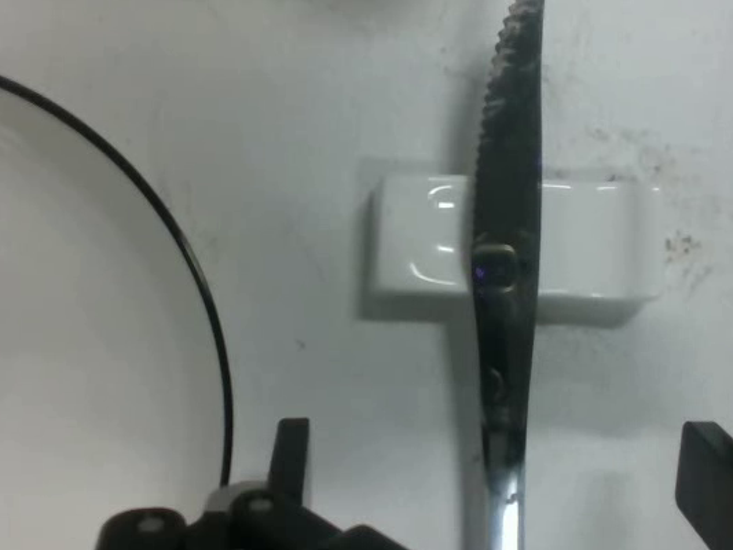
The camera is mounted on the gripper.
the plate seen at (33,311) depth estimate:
21.2 cm
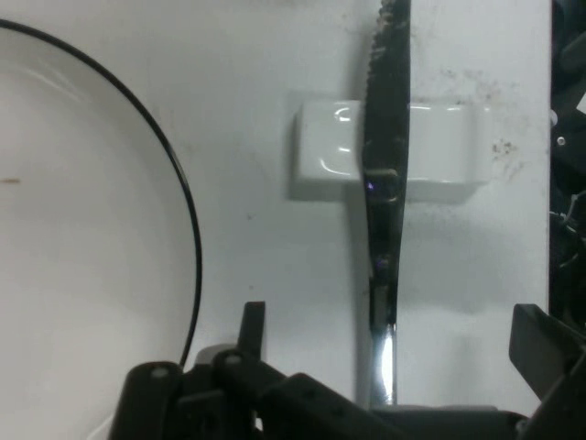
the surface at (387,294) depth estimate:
20.5 cm
